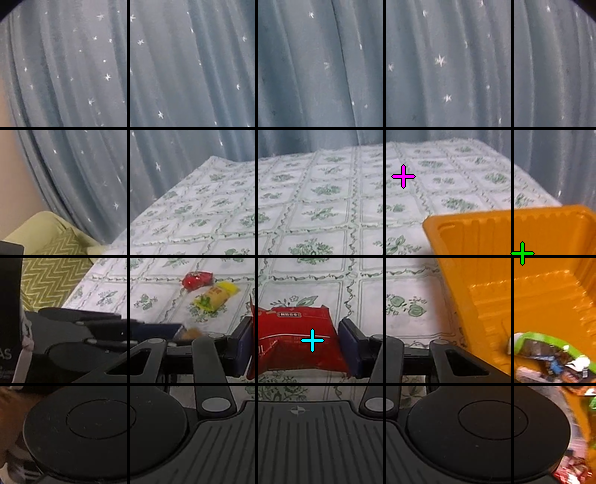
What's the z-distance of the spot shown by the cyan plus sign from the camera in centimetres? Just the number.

12.4

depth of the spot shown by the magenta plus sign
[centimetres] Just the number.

43.8

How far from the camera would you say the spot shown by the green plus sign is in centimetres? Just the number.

20.1

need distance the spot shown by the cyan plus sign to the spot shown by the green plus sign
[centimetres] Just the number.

22.4

